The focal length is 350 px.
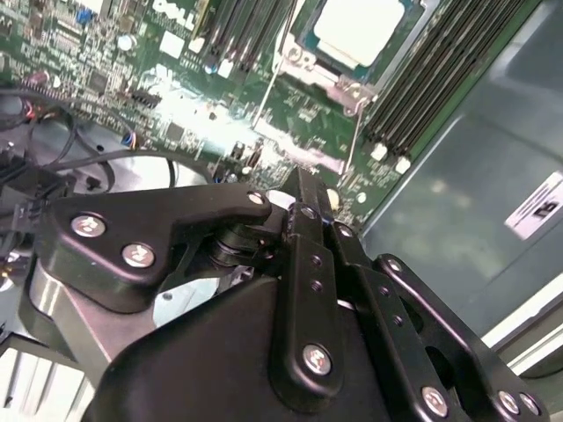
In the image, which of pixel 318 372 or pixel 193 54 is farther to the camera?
pixel 193 54

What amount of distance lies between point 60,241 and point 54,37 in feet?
0.72

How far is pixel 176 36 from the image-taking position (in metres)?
0.22

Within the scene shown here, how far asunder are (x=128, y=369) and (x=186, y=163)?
214mm

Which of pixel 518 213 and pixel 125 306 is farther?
pixel 518 213

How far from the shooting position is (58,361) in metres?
0.25

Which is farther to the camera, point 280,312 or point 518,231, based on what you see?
point 518,231

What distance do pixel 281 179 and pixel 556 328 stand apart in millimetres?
304

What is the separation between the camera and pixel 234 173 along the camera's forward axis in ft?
0.87

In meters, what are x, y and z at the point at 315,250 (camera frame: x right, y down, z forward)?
(0.010, 0.011, 0.097)

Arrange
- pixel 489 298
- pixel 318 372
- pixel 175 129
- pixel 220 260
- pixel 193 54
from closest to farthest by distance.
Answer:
pixel 318 372 < pixel 220 260 < pixel 489 298 < pixel 193 54 < pixel 175 129

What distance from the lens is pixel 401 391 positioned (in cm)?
6.6

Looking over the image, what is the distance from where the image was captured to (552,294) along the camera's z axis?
0.412ft

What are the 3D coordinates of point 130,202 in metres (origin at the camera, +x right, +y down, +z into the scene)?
(-0.035, -0.002, 0.082)

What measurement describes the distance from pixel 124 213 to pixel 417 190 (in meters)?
0.21

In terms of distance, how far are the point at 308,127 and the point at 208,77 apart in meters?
0.08

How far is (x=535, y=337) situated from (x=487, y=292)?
261mm

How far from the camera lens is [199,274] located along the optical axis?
102 mm

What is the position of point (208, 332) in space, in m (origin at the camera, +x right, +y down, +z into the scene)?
(-0.013, 0.023, 0.065)

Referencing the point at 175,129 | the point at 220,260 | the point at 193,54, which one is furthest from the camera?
the point at 175,129

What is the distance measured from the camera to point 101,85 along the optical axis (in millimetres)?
234

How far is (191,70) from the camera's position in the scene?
0.23m

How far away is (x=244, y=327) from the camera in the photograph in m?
0.07
